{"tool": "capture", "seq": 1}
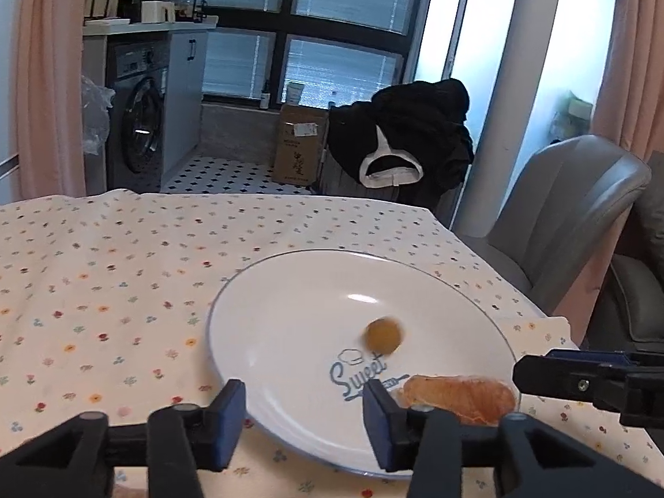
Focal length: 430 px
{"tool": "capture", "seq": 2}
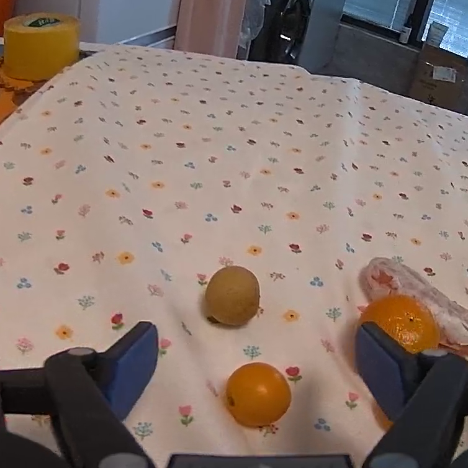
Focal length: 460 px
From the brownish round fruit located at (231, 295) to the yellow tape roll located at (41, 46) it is 0.327 m.
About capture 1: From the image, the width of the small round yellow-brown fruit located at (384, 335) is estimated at 0.027 m.
